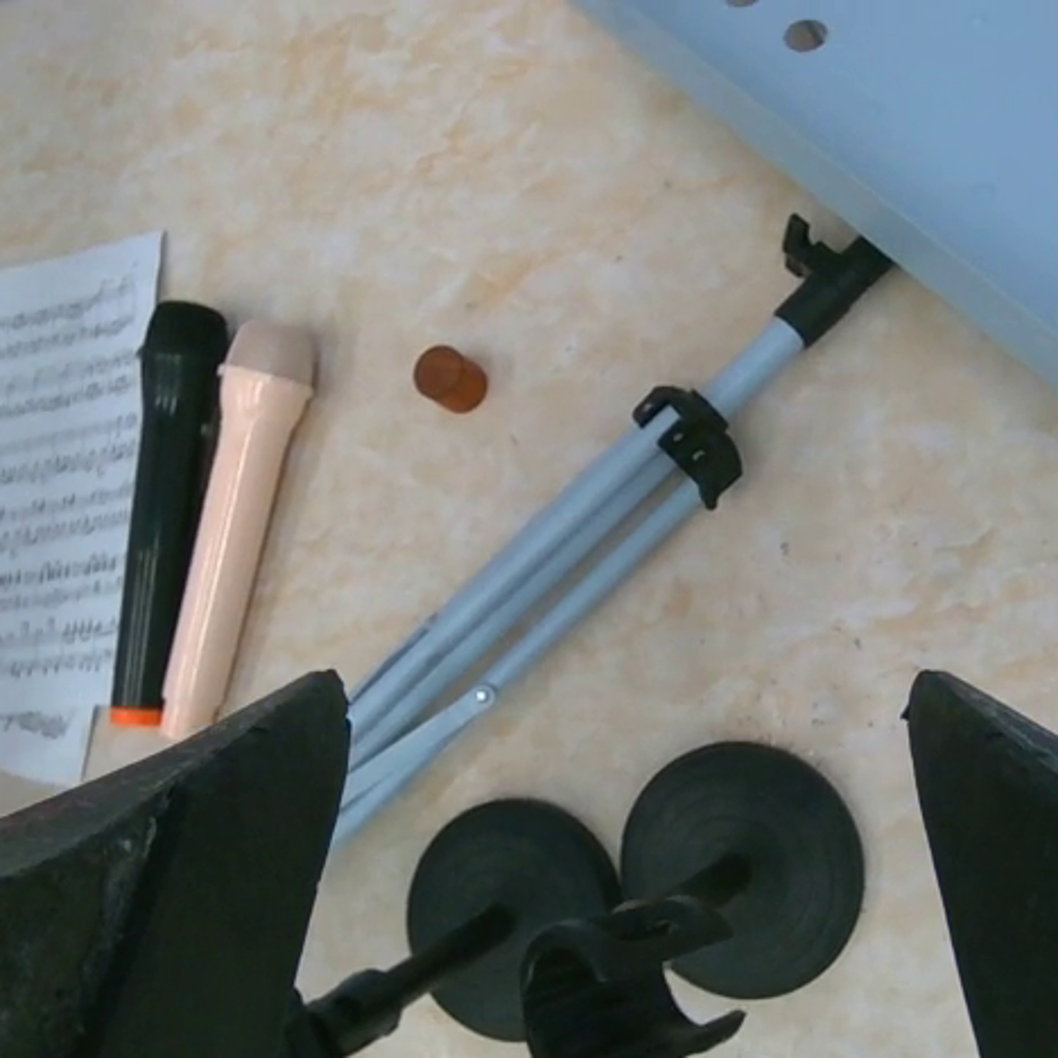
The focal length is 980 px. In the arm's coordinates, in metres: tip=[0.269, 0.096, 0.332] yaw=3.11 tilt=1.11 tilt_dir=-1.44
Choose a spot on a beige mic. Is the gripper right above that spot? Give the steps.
Beige mic: pixel (270, 356)
Spot straight below the gripper: (852, 737)
Error right in the image ~ -0.298 m
Error up in the image ~ 0.202 m
Image right, in the arm's axes = (cos(yaw), sin(yaw)) = (cos(3.11), sin(3.11)) = (-1.000, 0.032)
Image up, in the arm's axes = (-sin(yaw), cos(yaw)) = (-0.032, -1.000)
Move = error right * image right + error up * image up = -0.298 * (-1.000, 0.032) + 0.202 * (-0.032, -1.000) = (0.292, -0.212) m
Target = tip + move = (0.269, 0.096) + (0.292, -0.212) = (0.561, -0.116) m
Distance to move = sqrt(0.292**2 + (-0.212)**2) = 0.361 m
Lined up (within 0.02 m)? 0.361 >= 0.02, so no
